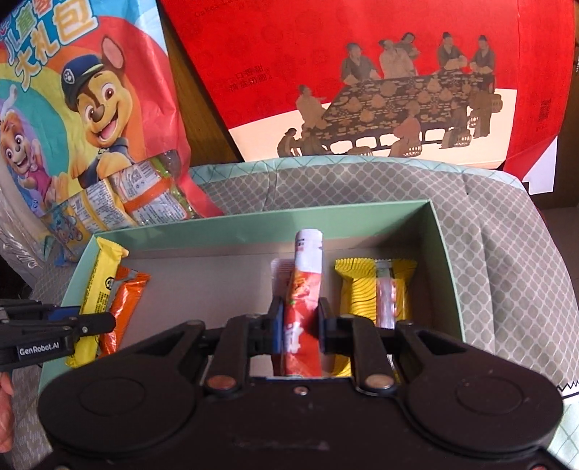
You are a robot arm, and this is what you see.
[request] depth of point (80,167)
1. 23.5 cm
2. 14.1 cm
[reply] 1
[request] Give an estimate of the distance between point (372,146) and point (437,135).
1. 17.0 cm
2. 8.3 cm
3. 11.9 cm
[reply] 2
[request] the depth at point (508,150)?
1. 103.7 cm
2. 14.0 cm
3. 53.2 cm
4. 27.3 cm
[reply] 4
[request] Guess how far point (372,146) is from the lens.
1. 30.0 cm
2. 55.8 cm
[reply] 1
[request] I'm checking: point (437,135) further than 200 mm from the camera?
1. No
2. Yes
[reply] 2
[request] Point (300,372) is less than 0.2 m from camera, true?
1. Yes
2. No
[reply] 1
